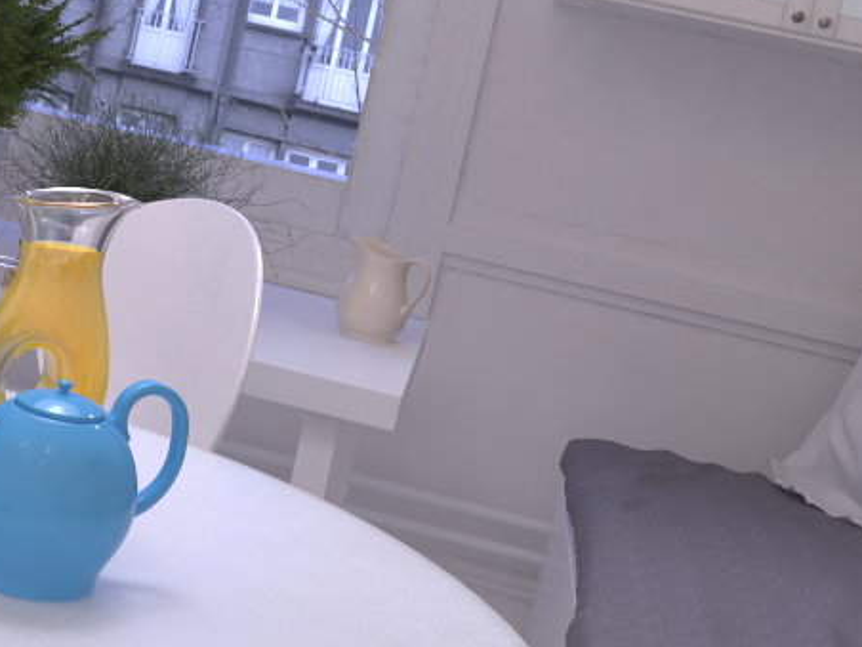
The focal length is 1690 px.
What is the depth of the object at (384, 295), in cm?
270.6
